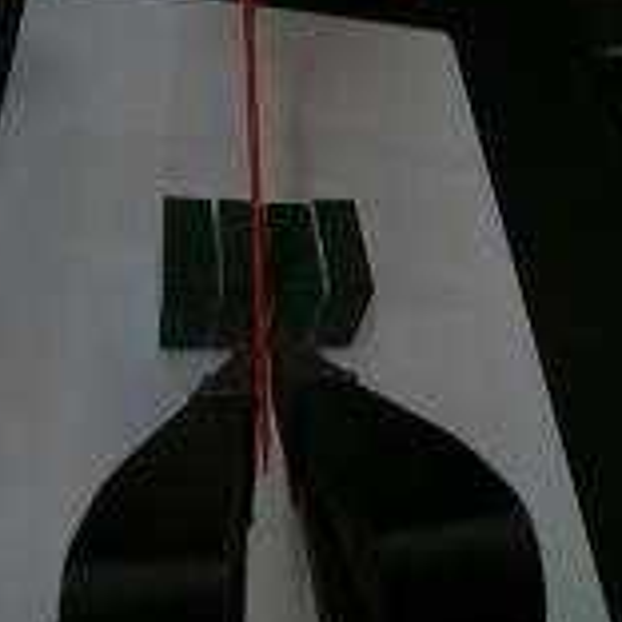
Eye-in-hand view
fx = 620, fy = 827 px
<question>Is the spot at pixel (105, 89) less than 10 cm from the camera?</question>
<answer>Nope</answer>
<question>I'd like the distance from the camera to the spot at pixel (305, 149). Report lengths in cm. A rough figure will do. Use a full sentence.</question>
<answer>Measured from the camera, the spot at pixel (305, 149) is 33 cm away.</answer>
<question>Which object lies further away from the lens, the spot at pixel (616, 157) or the spot at pixel (404, 201)? Use a full sentence.</question>
<answer>Of the spot at pixel (616, 157) and the spot at pixel (404, 201), the one with the larger depth is the spot at pixel (616, 157).</answer>
<question>Between the spot at pixel (117, 528) and the spot at pixel (173, 229), which is further from where the shot was taken? Use a full sentence.</question>
<answer>Between the spot at pixel (173, 229) and the spot at pixel (117, 528), the greater distance from the camera belongs to the spot at pixel (173, 229).</answer>
<question>Distance between the spot at pixel (141, 516) and the spot at pixel (305, 149) please
Report lengths in cm. A rough figure will do. Use a full sentence.</question>
<answer>The segment joining the spot at pixel (141, 516) and the spot at pixel (305, 149) has a length of 27 cm.</answer>
